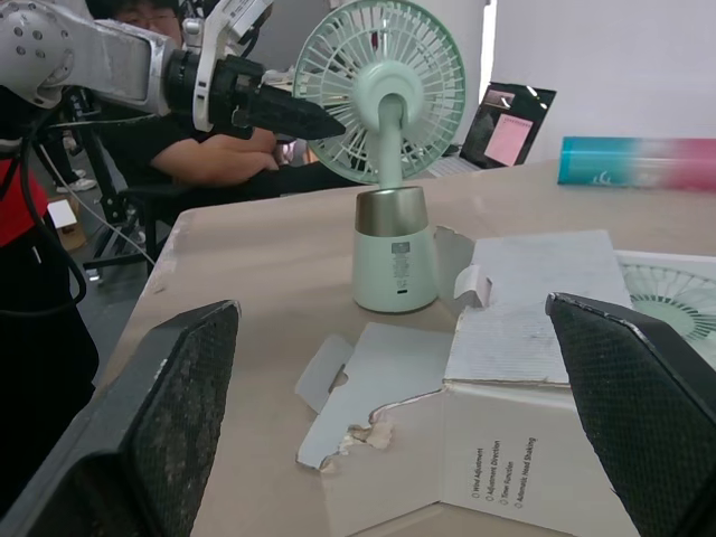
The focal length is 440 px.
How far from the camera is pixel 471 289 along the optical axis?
22.1 cm

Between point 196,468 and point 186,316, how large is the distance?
0.027m

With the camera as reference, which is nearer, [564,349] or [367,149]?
[564,349]

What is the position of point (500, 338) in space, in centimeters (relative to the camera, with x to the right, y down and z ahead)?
(6.2, 2.8, 19.3)

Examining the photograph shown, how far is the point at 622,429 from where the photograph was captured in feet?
0.240

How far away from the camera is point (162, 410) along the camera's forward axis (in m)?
0.062

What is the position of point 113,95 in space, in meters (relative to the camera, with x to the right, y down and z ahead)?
(-0.181, -0.133, 0.317)

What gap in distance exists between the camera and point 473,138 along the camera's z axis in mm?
1027

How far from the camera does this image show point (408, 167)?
34.8cm

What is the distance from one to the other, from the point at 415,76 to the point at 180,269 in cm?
31.8

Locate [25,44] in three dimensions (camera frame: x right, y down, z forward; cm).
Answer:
(-21.4, -14.9, 27.6)

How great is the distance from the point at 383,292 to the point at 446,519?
0.599ft

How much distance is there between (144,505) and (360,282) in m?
0.316

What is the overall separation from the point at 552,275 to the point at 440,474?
0.117m

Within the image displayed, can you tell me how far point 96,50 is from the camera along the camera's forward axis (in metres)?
0.298

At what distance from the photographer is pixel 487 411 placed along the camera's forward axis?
174 mm

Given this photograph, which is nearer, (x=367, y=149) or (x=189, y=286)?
(x=367, y=149)

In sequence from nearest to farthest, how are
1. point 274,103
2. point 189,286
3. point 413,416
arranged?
point 413,416
point 274,103
point 189,286

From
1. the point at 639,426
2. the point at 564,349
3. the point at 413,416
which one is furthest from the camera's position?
the point at 413,416

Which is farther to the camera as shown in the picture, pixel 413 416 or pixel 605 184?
pixel 605 184

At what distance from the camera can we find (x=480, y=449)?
18.6 cm

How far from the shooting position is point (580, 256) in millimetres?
243

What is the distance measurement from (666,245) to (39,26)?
0.545 metres
